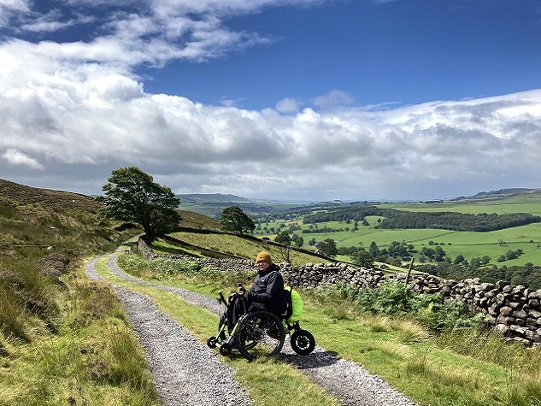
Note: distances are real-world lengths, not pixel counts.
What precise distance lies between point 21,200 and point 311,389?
245ft

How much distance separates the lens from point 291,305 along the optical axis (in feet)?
29.9

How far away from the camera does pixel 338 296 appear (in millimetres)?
17708

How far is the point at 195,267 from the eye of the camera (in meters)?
29.6

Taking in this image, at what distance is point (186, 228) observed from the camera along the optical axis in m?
75.3

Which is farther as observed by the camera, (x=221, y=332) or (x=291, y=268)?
(x=291, y=268)

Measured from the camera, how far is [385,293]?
49.4 ft

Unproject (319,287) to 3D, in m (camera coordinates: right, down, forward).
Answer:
(2.55, 4.47, 20.16)

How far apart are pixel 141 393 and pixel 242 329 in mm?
2905

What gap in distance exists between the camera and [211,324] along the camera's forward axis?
1200 centimetres

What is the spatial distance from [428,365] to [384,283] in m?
9.62

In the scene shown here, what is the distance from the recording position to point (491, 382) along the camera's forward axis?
24.0 ft

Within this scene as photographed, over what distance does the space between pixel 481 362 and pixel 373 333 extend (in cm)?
312

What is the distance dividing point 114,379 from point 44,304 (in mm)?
5547

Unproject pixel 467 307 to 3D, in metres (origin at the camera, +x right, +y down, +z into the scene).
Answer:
(6.83, 3.64, 13.52)

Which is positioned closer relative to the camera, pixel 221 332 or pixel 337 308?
pixel 221 332

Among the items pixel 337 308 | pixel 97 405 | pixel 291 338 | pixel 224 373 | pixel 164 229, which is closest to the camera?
pixel 97 405

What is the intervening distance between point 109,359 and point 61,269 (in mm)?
17656

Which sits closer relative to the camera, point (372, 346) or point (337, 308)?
point (372, 346)

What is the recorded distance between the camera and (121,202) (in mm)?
57945

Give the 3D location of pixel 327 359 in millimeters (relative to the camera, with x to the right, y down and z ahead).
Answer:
(1327, 3652, 8919)

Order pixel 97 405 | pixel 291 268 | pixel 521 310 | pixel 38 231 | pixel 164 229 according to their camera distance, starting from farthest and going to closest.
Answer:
pixel 164 229 > pixel 38 231 > pixel 291 268 > pixel 521 310 > pixel 97 405

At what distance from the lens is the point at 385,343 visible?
10.0 m
